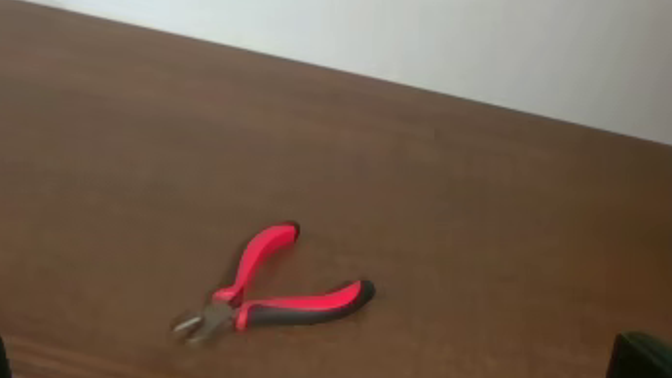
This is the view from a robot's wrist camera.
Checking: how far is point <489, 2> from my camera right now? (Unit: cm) around 58.9 centimetres
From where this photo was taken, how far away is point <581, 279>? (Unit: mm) around 433 millimetres
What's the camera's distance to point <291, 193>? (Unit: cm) around 43.6 centimetres
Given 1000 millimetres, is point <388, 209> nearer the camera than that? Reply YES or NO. YES
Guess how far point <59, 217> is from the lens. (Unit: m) around 0.360 metres
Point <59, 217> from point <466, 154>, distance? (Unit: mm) around 329 millimetres
